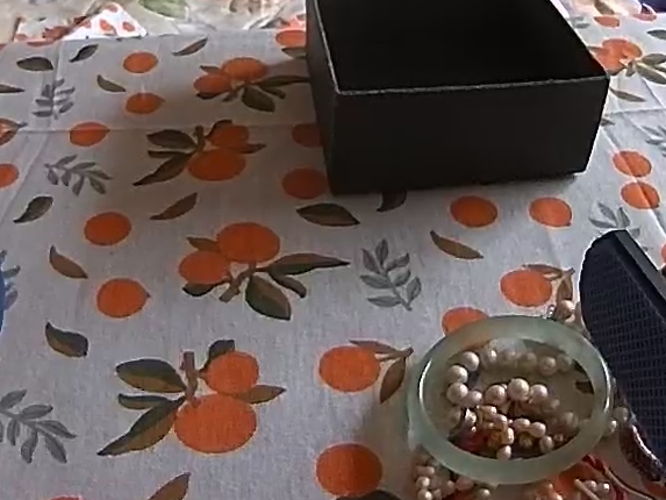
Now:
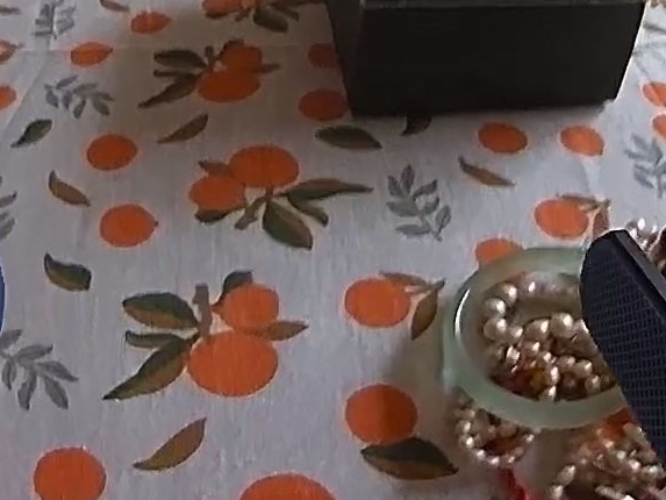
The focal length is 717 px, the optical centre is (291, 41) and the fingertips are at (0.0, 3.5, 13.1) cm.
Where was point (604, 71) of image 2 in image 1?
[571, 146]
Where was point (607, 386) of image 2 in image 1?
[561, 443]
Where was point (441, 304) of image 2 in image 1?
[408, 369]
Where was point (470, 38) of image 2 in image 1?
[439, 122]
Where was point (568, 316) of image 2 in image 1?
[525, 381]
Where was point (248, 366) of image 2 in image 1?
[229, 426]
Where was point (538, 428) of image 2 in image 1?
[494, 483]
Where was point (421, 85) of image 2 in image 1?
[395, 164]
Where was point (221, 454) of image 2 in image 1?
out of view
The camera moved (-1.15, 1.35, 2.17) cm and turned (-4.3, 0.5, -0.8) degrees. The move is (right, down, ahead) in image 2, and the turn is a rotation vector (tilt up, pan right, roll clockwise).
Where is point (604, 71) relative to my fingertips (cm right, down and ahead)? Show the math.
Same point in image 1: (571, 146)
Lens distortion: too large to triangulate
Depth by eye ~ 29.7 cm
Right of the camera ~ 13.9 cm
Down from the camera ~ 1.3 cm
Offset = (right, down, depth) - fingertips = (13.9, 1.3, 29.7) - (0.0, 3.5, 13.1) = (13.9, -2.2, 16.6) cm
Between the fingers? no
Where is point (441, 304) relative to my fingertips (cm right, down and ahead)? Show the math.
Same point in image 1: (408, 369)
Lens distortion: noticeable, but triangulation still works here
Corrected for the turn = (408, 369) rotated by (4.3, -0.5, 0.8) degrees = (394, 307)
Shift in x = 394 - 441 = -47 px
Pixels from centre = 394 - 291 = 103 px
Depth = (focal length * move right - pixels from centre * move ahead) / shift = (717 * (-1.15) - 103 * 2.17) / (-47) = (-824.55 - 223.51) / (-47) = -1048.06 / (-47) = 22.3 cm
Right of the camera ~ 4.9 cm
Down from the camera ~ 8.7 cm
Offset = (right, down, depth) - fingertips = (4.9, 8.7, 22.3) - (0.0, 3.5, 13.1) = (4.9, 5.2, 9.2) cm
Between the fingers? no
